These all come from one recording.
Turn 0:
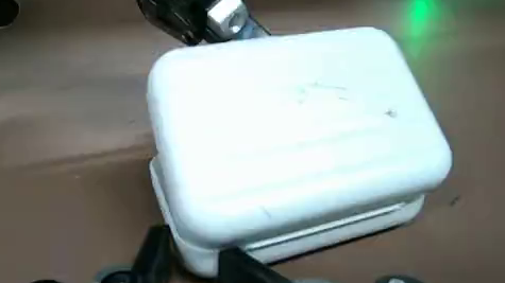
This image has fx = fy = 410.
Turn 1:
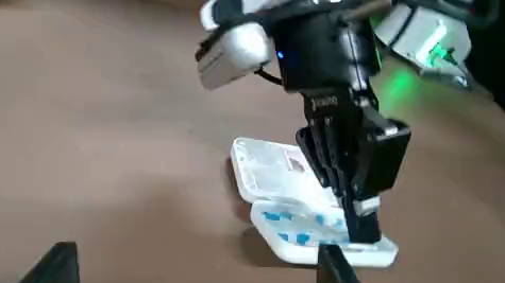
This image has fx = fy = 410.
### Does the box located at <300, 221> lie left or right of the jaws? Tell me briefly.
Confirmed: right.

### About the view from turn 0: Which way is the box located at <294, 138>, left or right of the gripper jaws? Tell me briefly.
Right.

